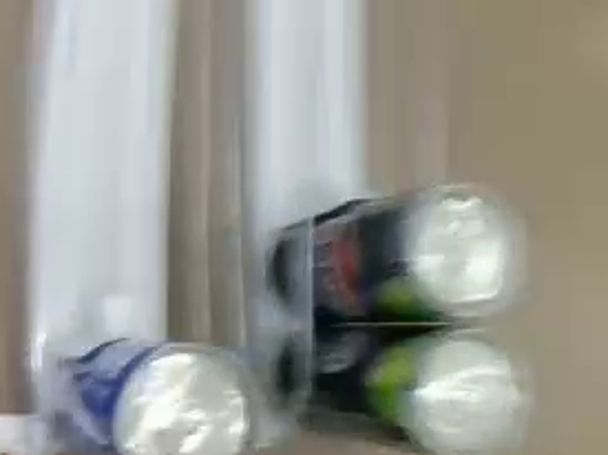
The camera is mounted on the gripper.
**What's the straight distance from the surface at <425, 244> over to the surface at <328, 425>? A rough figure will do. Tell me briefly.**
Just about 118 millimetres.

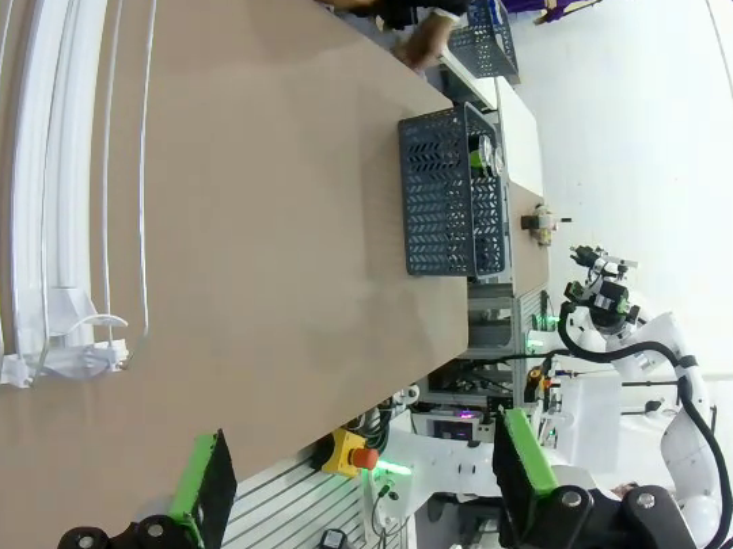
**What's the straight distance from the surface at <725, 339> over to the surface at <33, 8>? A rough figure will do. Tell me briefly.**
Just about 4292 millimetres.

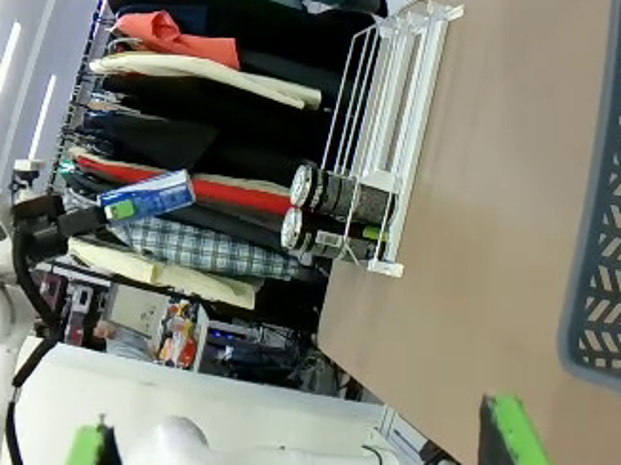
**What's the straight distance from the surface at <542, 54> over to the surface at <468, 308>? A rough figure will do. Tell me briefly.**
Just about 277 millimetres.

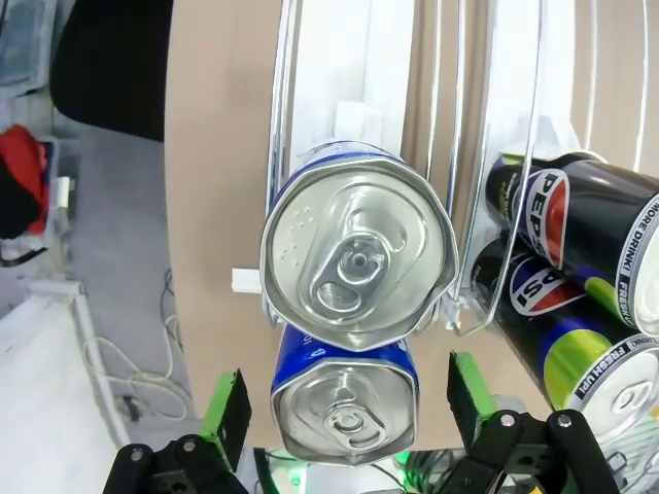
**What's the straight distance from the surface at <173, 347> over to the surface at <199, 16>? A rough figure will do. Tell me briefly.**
Just about 1329 millimetres.

